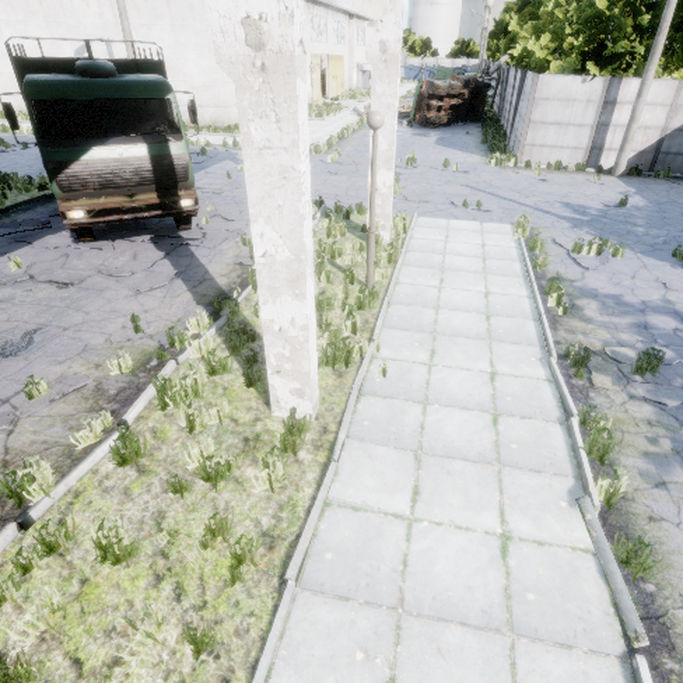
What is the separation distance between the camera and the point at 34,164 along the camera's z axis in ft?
63.7

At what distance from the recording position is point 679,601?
412 cm

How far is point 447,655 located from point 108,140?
11.0 meters

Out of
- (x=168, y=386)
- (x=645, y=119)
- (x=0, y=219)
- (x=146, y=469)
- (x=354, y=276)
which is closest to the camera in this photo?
(x=146, y=469)

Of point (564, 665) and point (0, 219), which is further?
point (0, 219)

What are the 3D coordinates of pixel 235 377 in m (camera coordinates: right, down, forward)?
(-1.64, 0.56, 7.13)

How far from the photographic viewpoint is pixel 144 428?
618 centimetres

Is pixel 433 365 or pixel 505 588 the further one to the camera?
pixel 433 365

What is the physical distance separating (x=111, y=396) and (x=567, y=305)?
8305mm

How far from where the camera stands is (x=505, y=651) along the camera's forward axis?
3.81 metres

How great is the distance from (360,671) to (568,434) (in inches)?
158

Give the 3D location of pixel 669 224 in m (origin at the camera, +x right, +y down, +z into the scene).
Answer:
(10.46, -3.71, 13.67)

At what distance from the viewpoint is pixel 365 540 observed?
4726mm

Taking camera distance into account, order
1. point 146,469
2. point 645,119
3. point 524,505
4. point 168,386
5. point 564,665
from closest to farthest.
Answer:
1. point 564,665
2. point 524,505
3. point 146,469
4. point 168,386
5. point 645,119

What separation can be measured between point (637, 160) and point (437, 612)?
2269cm

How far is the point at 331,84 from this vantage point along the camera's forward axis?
46.1 metres

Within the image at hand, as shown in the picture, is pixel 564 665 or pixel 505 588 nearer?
pixel 564 665

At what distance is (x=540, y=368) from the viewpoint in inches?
286

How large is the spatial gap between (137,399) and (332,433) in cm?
279

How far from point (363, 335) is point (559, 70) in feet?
67.6

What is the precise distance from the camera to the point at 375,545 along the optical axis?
4681mm

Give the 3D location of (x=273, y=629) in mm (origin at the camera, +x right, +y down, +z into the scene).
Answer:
(-574, 2479, 3897)

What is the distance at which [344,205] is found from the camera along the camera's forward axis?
1505 cm
